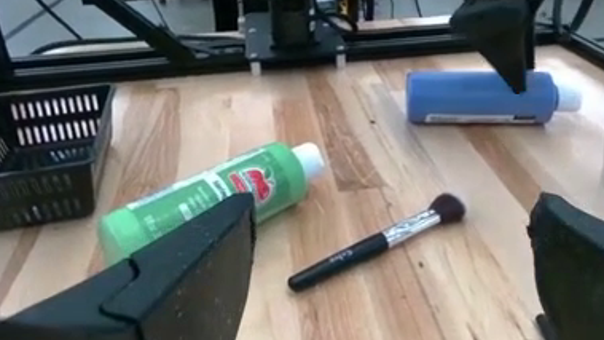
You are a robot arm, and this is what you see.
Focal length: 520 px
The camera is separated from point 509,114 by 0.470 m.
The nearer to the camera, of point 324,281 and point 86,203, is point 324,281.
Point 579,101 lies at roughly 0.483 m from the camera.
Looking at point 279,313 and point 192,305, what sits nearer the lens is point 192,305.
Point 206,86 has a depth from the camera of 0.616 m.
